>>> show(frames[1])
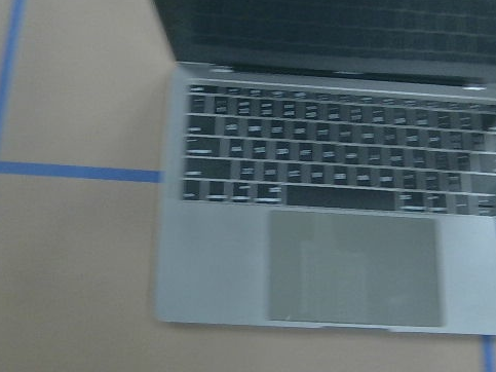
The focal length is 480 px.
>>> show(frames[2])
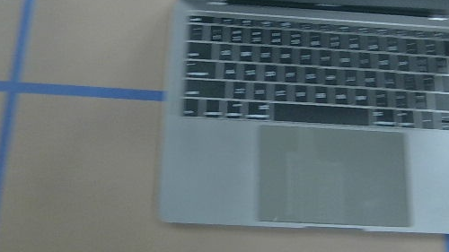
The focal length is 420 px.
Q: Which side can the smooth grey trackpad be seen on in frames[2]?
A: Right
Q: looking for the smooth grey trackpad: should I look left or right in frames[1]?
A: Right
